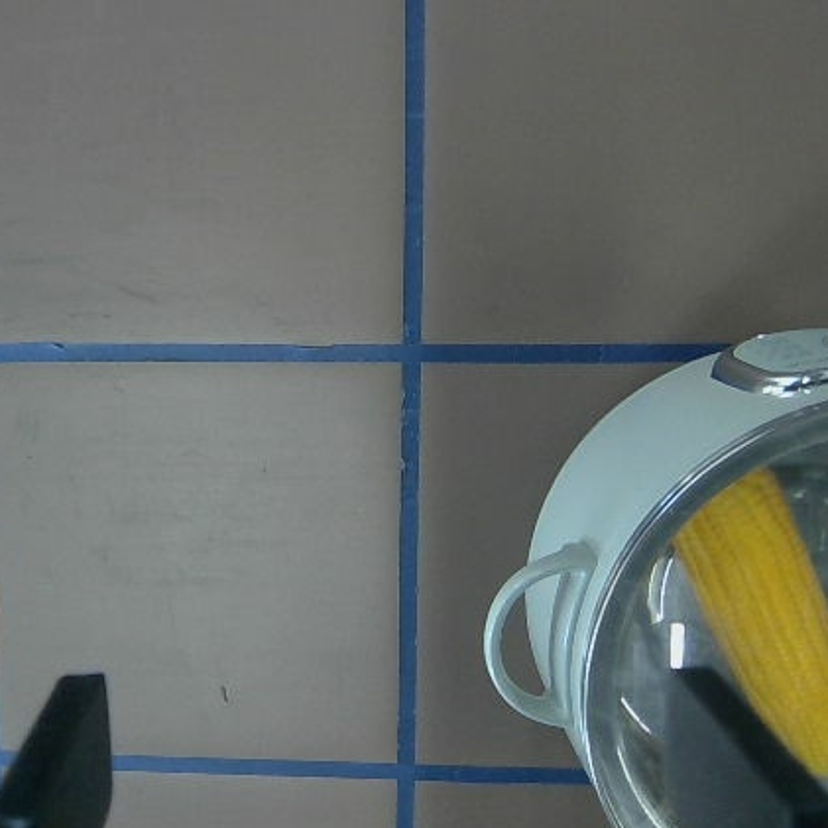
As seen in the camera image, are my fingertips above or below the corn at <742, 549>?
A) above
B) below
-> B
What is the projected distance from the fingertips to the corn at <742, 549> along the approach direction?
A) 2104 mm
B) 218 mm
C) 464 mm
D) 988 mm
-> B
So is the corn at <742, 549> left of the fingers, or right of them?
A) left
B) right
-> B
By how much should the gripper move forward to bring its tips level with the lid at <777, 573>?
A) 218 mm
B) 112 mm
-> A
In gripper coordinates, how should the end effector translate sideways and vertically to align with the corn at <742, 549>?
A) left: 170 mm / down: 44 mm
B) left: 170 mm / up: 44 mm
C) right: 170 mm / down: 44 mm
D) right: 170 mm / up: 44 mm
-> C
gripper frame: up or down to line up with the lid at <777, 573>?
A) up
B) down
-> B
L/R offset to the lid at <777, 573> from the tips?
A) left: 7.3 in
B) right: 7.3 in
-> B
